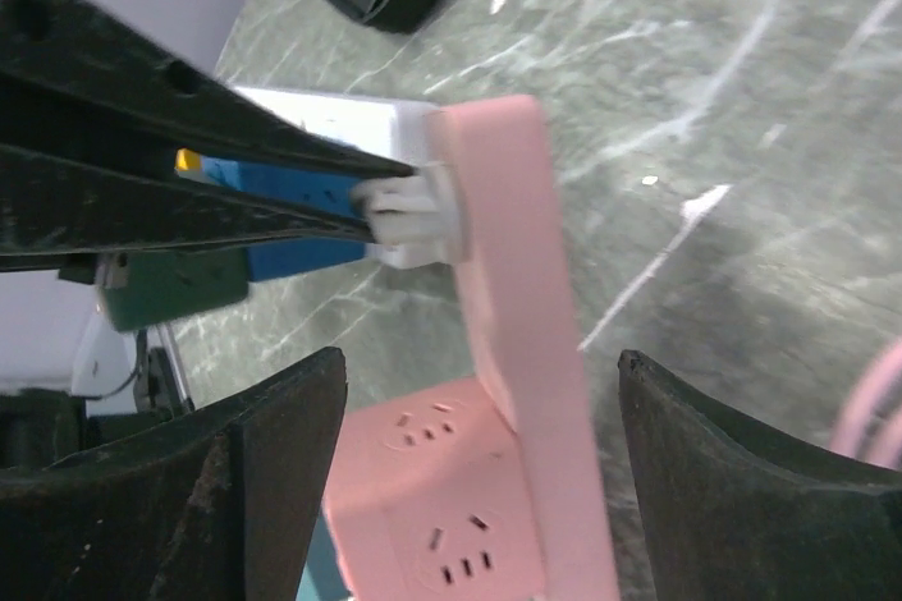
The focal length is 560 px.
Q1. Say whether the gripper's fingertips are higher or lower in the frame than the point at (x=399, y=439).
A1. Higher.

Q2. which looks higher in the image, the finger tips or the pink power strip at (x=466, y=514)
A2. The finger tips.

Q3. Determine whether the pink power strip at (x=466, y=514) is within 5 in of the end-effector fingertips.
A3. Yes.

